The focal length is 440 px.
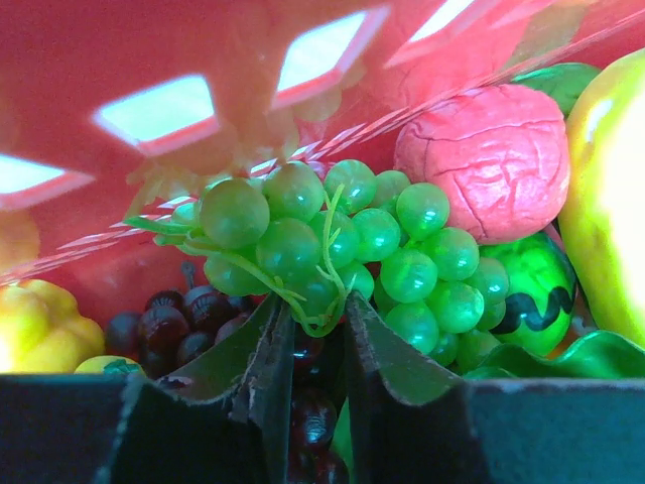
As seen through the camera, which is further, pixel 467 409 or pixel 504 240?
pixel 504 240

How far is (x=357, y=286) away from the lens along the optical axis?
145 mm

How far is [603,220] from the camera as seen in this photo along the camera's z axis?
18.3cm

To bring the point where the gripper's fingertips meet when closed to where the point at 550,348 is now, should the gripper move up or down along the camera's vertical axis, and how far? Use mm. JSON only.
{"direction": "down", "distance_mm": 27}

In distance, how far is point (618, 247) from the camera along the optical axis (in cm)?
18.1

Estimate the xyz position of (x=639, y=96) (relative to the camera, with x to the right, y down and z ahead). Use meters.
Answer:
(0.125, -0.057, 0.171)

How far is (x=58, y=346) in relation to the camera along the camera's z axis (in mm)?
172

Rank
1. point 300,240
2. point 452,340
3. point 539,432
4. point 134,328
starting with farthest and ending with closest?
point 134,328, point 452,340, point 300,240, point 539,432

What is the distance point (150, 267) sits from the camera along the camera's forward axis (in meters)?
0.198

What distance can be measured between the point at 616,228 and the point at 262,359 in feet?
0.546

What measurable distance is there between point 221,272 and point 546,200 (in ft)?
0.432

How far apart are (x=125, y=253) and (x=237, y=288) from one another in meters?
0.086

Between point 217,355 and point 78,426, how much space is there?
58mm

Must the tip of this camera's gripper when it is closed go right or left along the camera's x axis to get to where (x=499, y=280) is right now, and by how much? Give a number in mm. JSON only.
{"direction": "right", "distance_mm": 72}

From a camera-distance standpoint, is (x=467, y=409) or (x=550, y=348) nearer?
(x=467, y=409)

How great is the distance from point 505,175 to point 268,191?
95 millimetres

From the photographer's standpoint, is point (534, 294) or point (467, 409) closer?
point (467, 409)

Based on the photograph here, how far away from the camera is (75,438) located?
0.030m

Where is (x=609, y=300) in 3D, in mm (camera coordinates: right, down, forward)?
(124, 26, 187)

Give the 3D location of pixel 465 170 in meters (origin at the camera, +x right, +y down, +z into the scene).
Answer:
(0.057, -0.028, 0.176)

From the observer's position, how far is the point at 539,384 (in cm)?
3.3

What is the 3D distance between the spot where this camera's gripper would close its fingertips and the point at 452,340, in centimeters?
5.5

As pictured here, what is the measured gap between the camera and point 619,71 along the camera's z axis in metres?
0.177

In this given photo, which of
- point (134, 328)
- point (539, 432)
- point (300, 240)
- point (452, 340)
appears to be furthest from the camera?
point (134, 328)

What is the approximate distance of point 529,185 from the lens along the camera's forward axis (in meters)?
0.173

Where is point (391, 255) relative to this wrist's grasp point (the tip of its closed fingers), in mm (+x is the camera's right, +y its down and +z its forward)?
(26, -16, 5)
